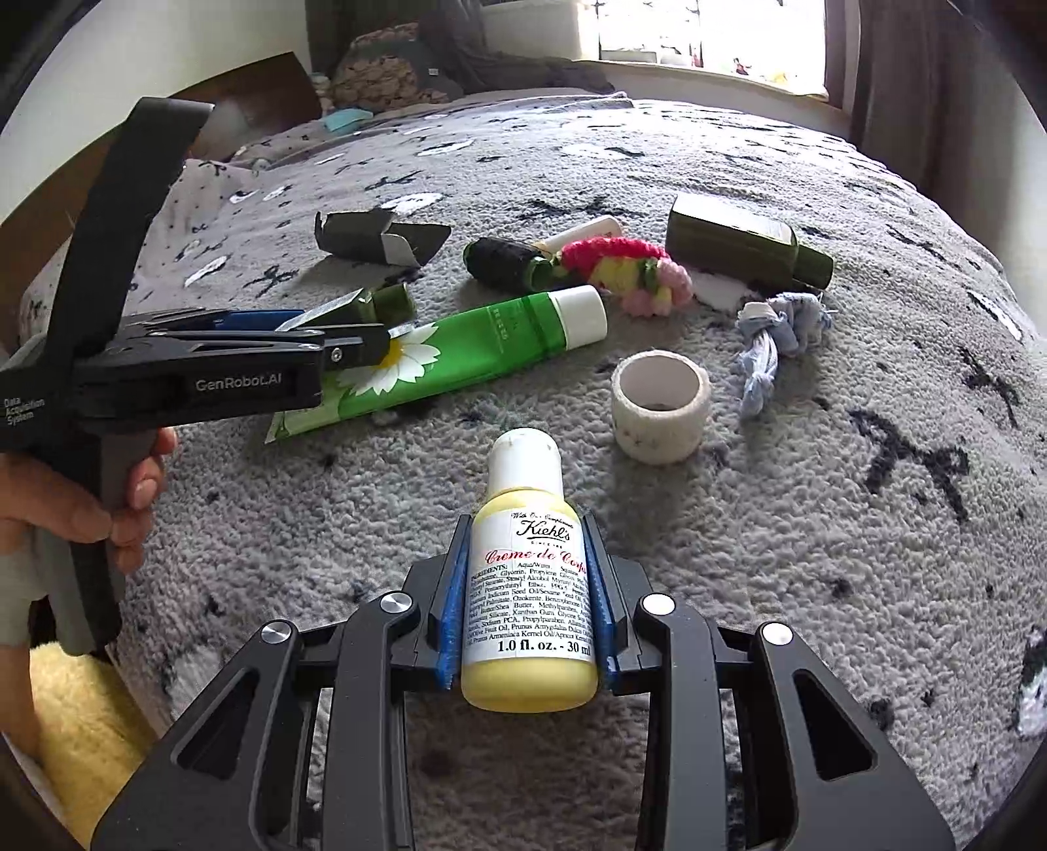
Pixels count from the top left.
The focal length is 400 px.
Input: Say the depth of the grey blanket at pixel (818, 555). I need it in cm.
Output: 10.1 cm
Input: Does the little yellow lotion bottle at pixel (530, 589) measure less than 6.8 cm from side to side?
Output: Yes
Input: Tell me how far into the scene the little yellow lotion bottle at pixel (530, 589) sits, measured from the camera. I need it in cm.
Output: 8.1 cm
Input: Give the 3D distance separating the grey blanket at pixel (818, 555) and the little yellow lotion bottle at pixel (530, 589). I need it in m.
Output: 0.097 m
